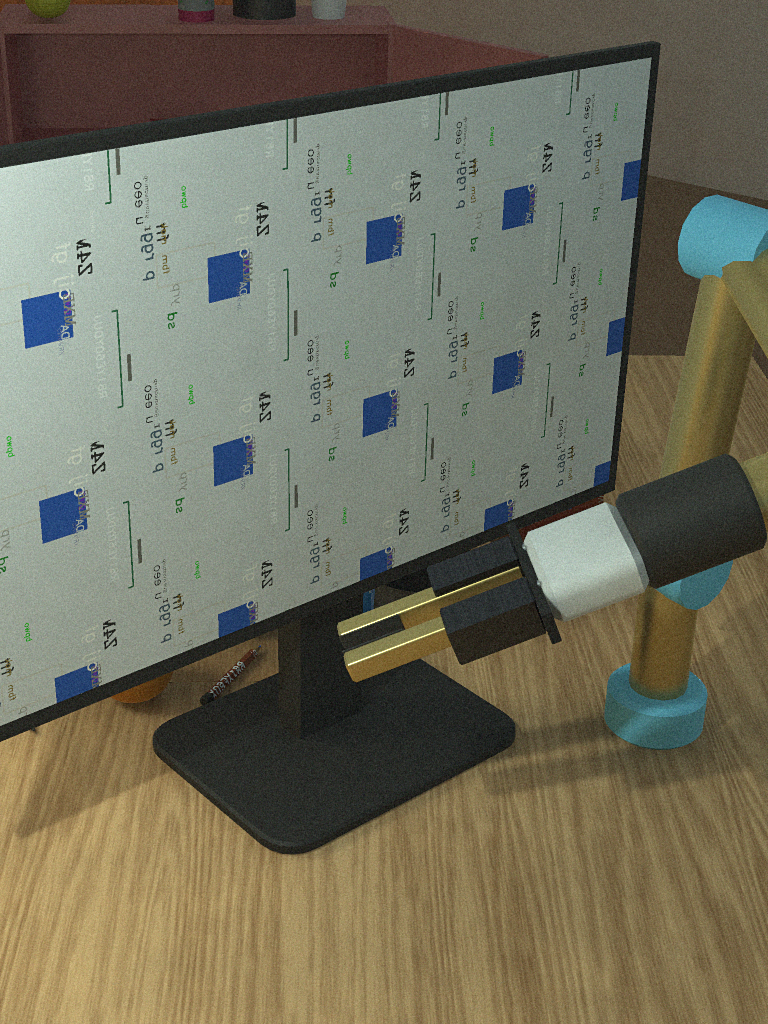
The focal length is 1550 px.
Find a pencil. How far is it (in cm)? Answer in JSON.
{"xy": [230, 676], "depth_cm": 115.8}
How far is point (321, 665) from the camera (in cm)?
106.9
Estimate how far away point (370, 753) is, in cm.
107.2
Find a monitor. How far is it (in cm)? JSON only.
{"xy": [306, 403], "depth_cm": 95.6}
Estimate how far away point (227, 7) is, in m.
2.28
